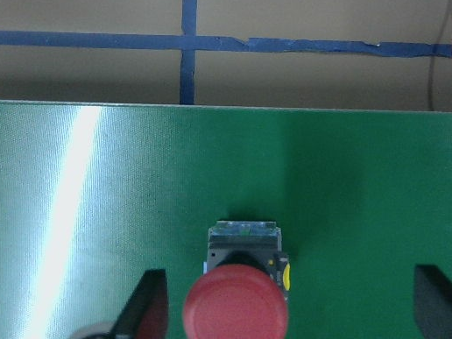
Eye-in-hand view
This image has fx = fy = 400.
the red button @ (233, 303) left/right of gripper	left
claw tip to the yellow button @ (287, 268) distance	1.9 inches
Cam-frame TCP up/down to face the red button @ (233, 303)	down
